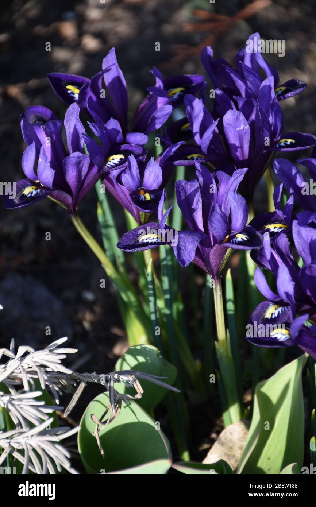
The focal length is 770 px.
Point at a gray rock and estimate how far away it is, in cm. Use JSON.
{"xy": [230, 444], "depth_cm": 36.5}
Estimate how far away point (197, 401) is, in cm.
43.4
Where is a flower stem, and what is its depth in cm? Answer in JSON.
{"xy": [225, 357], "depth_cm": 35.4}
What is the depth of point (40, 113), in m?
0.364
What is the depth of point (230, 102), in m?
0.361
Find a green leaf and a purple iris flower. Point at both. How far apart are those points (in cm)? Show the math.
Green leaf: pixel (279, 421), depth ≈ 32.8 cm
Purple iris flower: pixel (119, 97), depth ≈ 37.4 cm
Gap across the image ≈ 16.2 cm
Depth gap = 37.4 − 32.8 = 4.6 cm
Total distance = √(gap across the image² + depth gap²) = √(16.2² + 4.6²) = 16.8 cm
